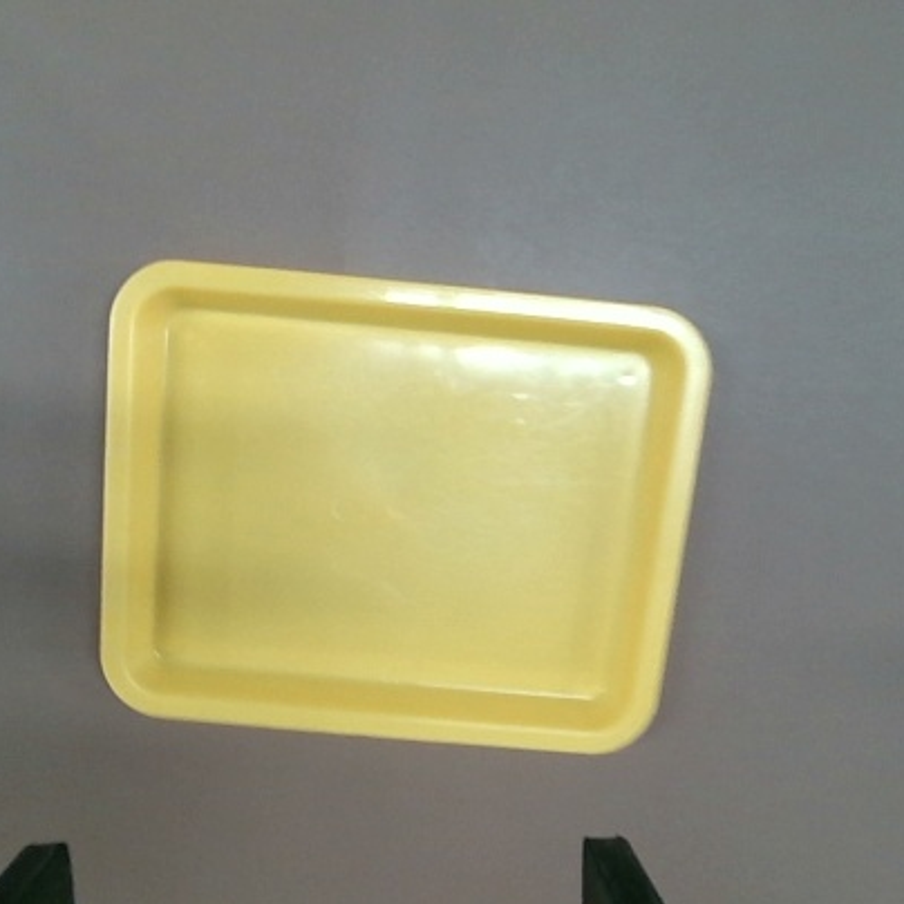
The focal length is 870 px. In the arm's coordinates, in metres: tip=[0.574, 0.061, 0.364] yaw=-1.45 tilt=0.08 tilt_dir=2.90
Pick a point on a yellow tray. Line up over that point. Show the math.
Yellow tray: at (397, 502)
Going straight down, the gripper lands at: (379, 523)
Offset right in the picture ~ 0.012 m
Offset up in the picture ~ 0.013 m
Picture right, in the arm's axes = (cos(yaw), sin(yaw)) = (cos(-1.45), sin(-1.45)) = (0.121, -0.993)
Picture up, in the arm's axes = (-sin(yaw), cos(yaw)) = (0.993, 0.121)
Move = offset right * picture right + offset up * picture up = 0.012 * (0.121, -0.993) + 0.013 * (0.993, 0.121) = (0.014, -0.010) m
Goal = tip + move = (0.574, 0.061) + (0.014, -0.010) = (0.588, 0.051) m
Length of the move = sqrt(0.014**2 + (-0.010)**2) = 0.017 m
Lined up before the move (within 0.02 m)? 0.017 < 0.02, so yes
